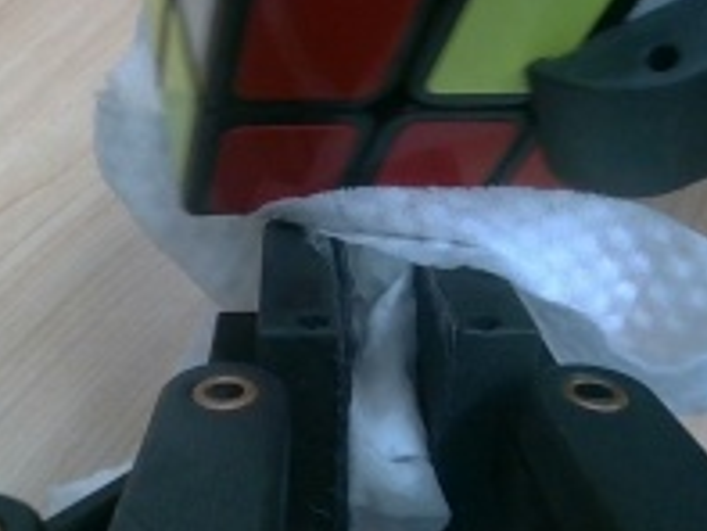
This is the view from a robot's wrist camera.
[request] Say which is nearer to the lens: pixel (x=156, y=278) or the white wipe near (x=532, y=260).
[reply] the white wipe near (x=532, y=260)
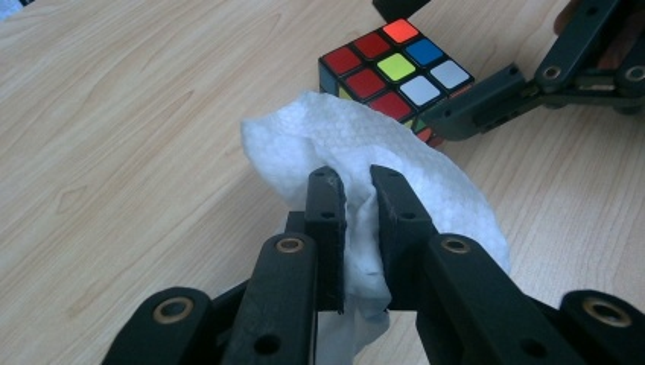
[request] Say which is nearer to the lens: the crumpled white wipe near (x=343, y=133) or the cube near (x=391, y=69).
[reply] the crumpled white wipe
